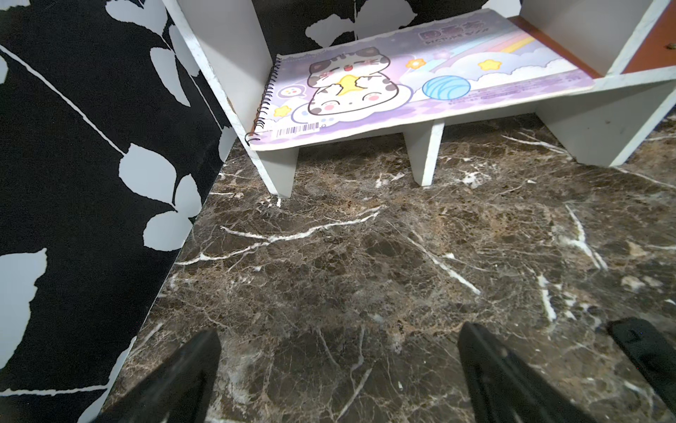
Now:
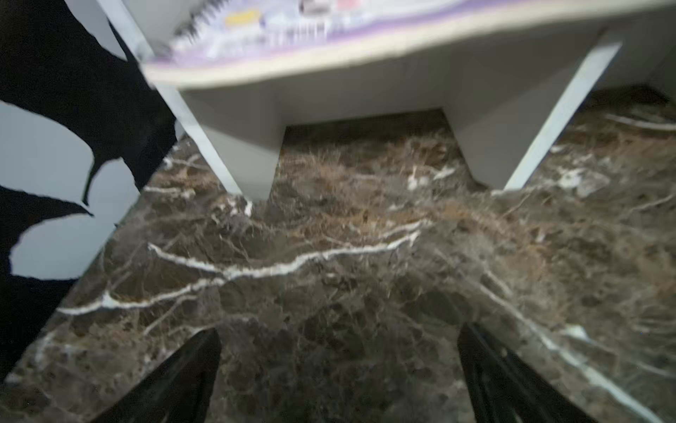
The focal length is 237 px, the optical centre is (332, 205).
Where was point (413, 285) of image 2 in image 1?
[372, 239]
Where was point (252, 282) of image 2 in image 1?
[285, 242]
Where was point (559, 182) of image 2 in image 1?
[463, 180]
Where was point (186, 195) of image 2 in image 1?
[238, 196]
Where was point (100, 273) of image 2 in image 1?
[194, 243]
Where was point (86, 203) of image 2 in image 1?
[173, 204]
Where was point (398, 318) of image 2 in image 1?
[363, 255]
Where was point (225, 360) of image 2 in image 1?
[274, 279]
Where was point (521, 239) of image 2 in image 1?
[434, 213]
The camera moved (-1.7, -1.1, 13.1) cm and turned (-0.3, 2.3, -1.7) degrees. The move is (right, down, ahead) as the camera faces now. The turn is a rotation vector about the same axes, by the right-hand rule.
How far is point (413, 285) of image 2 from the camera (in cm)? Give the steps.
Match in image 1: (372, 239)
Lens distortion: small
With the camera's turn undone = (372, 239) rotated by (0.3, -2.3, 1.7) degrees = (361, 239)
Parallax in x = 361 - 413 = -52 px
Pixels from centre = 361 - 332 = 29 px
Depth = (focal length * move right - pixels from centre * move ahead) / parallax = (237 * (-1.7) - 29 * 13.1) / (-52) = (-402.9 - 379.9) / (-52) = -782.8 / (-52) = 15.1 cm
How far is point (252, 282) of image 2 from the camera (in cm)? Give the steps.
Match in image 1: (285, 242)
Lens distortion: small
With the camera's turn undone = (285, 242) rotated by (0.3, -2.3, 1.7) degrees = (274, 239)
Parallax in y = 239 - 282 = -43 px
Pixels from centre = 239 - 205 = 34 px
Depth = (focal length * move down - pixels from centre * move ahead) / parallax = (237 * (-1.1) - 34 * 13.1) / (-43) = (-260.7 - 445.4) / (-43) = -706.1 / (-43) = 16.4 cm
